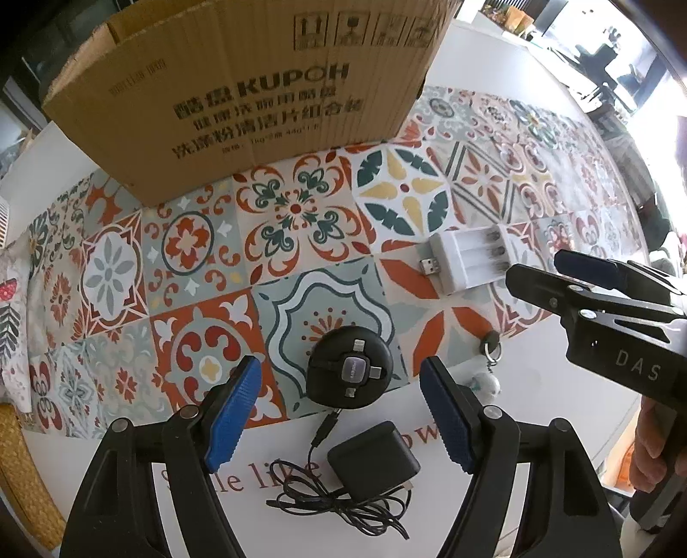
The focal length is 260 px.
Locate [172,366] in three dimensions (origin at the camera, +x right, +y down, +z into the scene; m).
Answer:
(-0.128, 0.057, 0.167)

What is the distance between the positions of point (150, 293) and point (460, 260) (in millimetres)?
243

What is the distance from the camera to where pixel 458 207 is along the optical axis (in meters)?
0.207

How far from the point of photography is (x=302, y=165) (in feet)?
0.649

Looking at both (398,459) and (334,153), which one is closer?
(398,459)

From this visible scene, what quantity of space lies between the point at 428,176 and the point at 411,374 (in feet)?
0.546

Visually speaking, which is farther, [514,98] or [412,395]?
[514,98]

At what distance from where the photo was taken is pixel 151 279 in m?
0.174

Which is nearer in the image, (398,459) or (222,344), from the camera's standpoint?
(398,459)

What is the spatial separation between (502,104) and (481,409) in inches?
15.20

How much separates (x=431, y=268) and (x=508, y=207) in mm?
118

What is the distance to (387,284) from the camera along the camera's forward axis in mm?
190

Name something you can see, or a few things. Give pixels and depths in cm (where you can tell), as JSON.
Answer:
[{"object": "brown cardboard box", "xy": [241, 95], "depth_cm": 10.9}, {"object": "charger", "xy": [468, 262], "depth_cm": 19.2}, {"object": "tangled cord", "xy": [374, 466]}, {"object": "black round plug adapter", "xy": [350, 371], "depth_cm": 15.3}]

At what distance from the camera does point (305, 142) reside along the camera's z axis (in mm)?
179

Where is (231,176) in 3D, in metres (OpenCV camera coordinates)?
(-0.090, -0.096, 0.191)

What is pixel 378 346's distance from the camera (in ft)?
0.527

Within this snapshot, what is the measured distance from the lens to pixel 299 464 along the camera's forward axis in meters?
0.166

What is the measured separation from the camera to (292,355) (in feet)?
0.582
